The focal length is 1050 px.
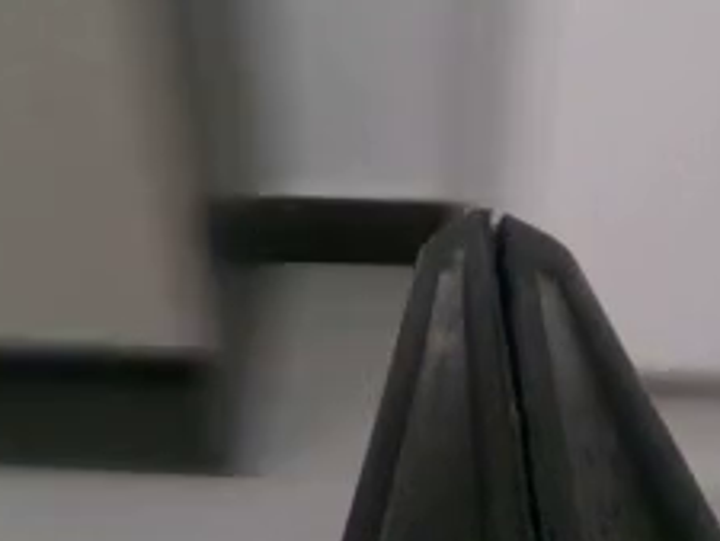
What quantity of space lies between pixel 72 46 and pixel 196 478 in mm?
338

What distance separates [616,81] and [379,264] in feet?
1.400

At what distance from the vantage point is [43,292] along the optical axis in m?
0.615

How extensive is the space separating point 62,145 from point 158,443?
0.255m

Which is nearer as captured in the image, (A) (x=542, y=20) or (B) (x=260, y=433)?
(A) (x=542, y=20)

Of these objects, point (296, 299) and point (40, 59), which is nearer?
point (40, 59)

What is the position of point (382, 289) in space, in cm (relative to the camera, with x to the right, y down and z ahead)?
(2.1, 1.7, 88.6)

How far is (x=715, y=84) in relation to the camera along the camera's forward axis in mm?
505

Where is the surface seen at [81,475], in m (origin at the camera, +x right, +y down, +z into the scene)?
(-0.193, 0.143, 0.736)

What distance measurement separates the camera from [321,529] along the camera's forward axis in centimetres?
70.1

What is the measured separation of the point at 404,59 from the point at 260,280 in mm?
212

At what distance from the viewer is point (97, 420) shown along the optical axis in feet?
2.390

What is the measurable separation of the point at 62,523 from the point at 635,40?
1.590ft

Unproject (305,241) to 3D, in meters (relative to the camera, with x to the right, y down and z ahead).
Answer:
(-0.045, -0.024, 0.902)

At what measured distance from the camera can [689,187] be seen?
54.3cm

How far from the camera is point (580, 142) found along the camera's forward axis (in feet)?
1.734

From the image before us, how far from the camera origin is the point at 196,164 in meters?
0.612

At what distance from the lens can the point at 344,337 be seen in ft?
2.761

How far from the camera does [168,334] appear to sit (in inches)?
24.89

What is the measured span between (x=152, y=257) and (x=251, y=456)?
0.701 ft
